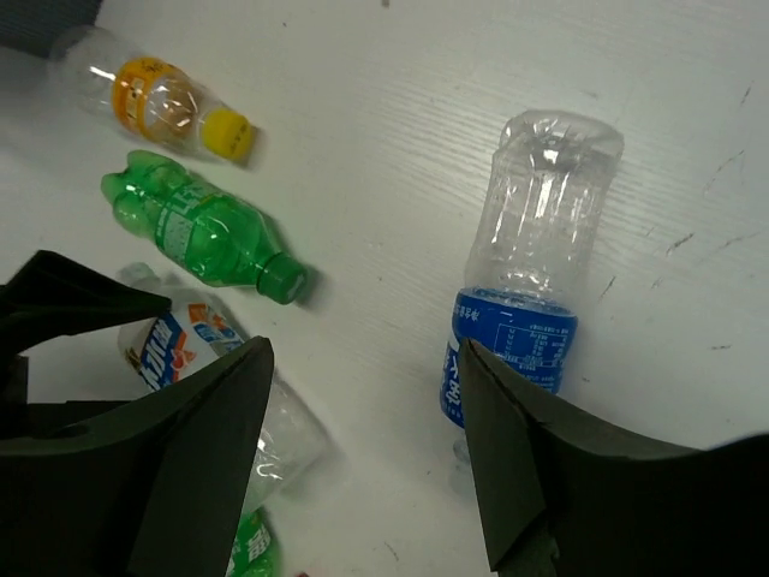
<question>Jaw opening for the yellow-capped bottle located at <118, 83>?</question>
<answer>about 0.055 meters</answer>
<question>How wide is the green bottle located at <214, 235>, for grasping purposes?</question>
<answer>about 0.057 meters</answer>
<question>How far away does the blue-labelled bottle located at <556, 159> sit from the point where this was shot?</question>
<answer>about 0.263 meters</answer>
